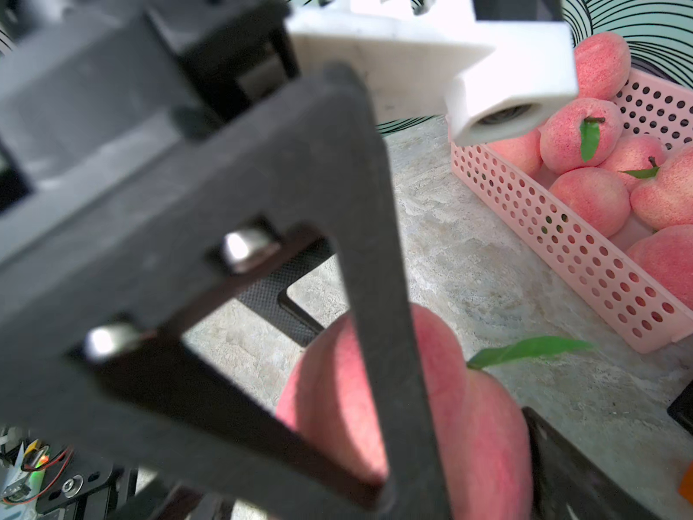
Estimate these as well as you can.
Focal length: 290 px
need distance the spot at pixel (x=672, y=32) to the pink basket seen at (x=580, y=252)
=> 0.341 m
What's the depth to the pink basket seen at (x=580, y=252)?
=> 0.263 m
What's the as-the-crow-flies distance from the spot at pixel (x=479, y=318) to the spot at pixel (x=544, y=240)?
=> 0.108 m
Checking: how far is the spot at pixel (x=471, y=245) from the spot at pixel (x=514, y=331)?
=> 0.111 m
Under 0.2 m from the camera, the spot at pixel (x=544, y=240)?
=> no
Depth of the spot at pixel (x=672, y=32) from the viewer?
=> 0.337 m
